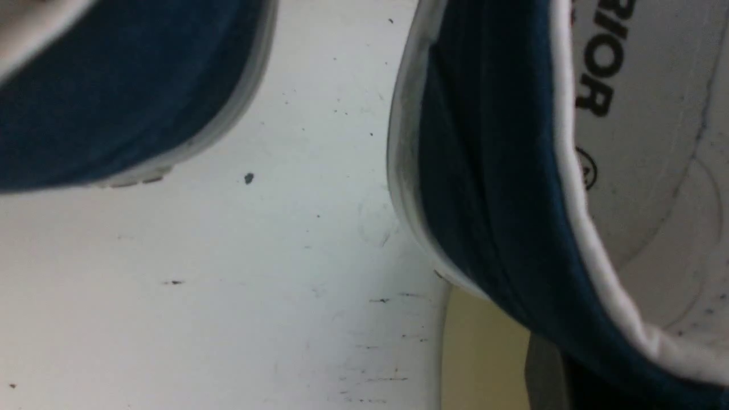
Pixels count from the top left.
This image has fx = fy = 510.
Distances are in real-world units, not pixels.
Going straight from the point at (288, 359) to the point at (350, 273) covers 41 mm.
The estimated depth of the point at (107, 263) from the camera is 181 mm.
The actual distance between the point at (348, 233) and the point at (107, 263) is close to 86 mm.
The distance separating the point at (244, 271) and the point at (313, 253) is roughly 26 mm.
The camera sees the point at (350, 273) at a depth of 200 mm.
The distance from the camera to the point at (244, 271) comes out to 191 mm.
From where the picture was taken, the point at (288, 359) is about 201 mm away.
